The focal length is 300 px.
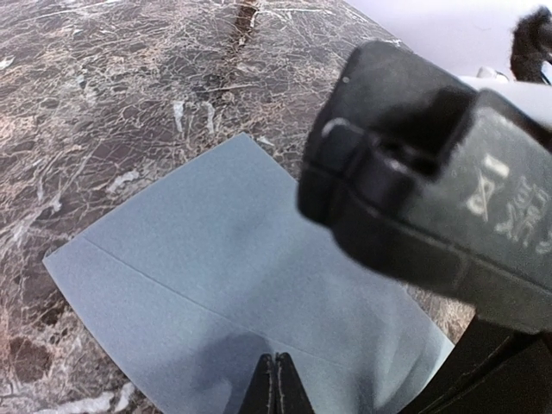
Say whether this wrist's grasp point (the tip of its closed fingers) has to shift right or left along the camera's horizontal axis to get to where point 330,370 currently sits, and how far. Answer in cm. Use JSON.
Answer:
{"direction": "right", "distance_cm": 2.2}

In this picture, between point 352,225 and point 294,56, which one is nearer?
point 352,225

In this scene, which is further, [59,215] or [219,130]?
[219,130]

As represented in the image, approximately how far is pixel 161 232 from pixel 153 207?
1.2 cm

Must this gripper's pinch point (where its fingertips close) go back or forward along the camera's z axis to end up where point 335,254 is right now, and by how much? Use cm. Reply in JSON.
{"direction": "forward", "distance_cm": 3.8}

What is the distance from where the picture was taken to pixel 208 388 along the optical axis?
8.6cm

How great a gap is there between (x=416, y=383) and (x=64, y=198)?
0.176 meters

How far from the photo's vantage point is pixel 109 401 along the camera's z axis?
73mm

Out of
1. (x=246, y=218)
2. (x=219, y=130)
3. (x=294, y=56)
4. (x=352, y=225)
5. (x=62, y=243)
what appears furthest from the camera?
(x=294, y=56)

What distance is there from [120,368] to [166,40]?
0.193 m

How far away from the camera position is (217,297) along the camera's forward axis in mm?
104

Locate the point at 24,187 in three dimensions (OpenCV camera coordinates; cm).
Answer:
(-10.3, -0.9, 9.5)

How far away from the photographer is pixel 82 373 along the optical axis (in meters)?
0.074

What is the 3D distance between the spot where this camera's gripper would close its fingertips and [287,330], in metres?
0.016

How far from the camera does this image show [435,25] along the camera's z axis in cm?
36.2

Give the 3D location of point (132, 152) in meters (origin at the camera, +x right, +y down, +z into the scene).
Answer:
(-0.062, -0.025, 0.123)

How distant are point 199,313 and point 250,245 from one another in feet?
0.113

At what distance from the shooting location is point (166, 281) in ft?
0.328

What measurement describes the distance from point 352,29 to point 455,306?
1.038 feet

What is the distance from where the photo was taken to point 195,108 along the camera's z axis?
0.148 m

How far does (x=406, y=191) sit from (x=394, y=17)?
53.3cm

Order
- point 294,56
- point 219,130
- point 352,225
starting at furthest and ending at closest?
point 294,56
point 219,130
point 352,225

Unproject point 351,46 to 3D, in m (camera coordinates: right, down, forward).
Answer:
(0.086, -0.169, 0.270)

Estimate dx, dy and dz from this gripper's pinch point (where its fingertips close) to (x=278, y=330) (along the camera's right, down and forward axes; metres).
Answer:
(0.001, -0.008, 0.012)

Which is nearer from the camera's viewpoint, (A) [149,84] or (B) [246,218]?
(B) [246,218]

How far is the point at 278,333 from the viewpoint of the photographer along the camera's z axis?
10.4 centimetres

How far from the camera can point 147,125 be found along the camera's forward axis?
133 millimetres
